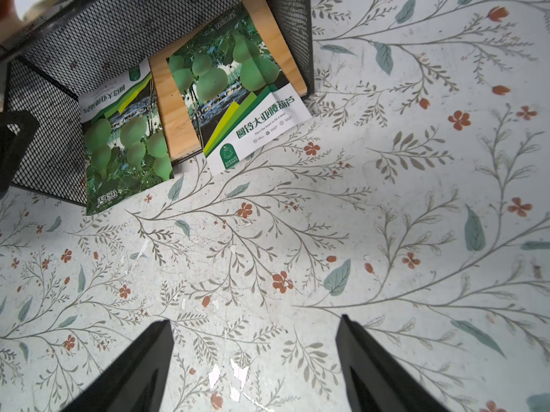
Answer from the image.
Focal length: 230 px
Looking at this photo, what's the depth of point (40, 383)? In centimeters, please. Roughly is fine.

25cm

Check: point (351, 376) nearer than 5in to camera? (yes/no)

yes

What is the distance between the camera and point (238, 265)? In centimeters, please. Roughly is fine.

23cm

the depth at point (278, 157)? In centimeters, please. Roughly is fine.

25cm

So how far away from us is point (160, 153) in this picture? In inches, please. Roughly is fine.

10in

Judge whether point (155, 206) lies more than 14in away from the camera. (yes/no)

no

